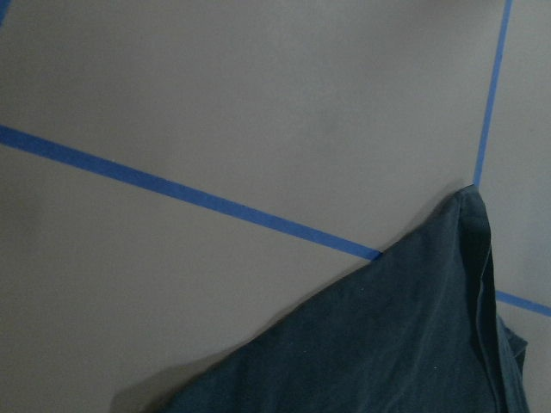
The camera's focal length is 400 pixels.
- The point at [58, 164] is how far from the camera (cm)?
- 23cm.
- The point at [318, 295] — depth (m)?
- 0.30m.
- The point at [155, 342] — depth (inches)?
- 10in.
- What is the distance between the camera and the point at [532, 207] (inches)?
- 17in.
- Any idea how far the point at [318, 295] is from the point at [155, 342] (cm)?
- 12cm.
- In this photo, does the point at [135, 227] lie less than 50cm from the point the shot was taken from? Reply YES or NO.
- YES.
